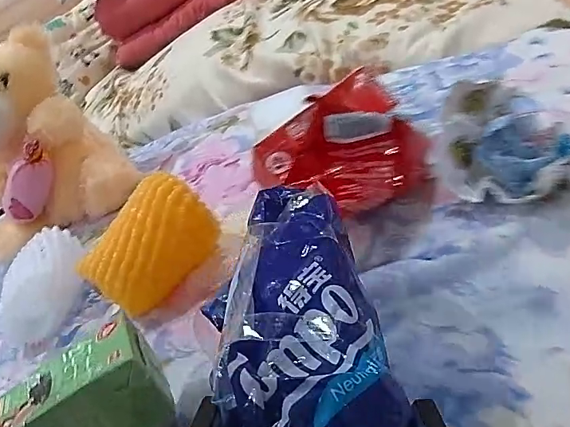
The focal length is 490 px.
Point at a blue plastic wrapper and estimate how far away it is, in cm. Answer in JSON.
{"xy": [310, 399], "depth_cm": 10.3}
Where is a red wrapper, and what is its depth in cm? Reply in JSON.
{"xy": [345, 144], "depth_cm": 22.3}
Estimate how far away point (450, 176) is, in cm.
22.6
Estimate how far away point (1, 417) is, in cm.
16.4
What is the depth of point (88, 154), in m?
0.415
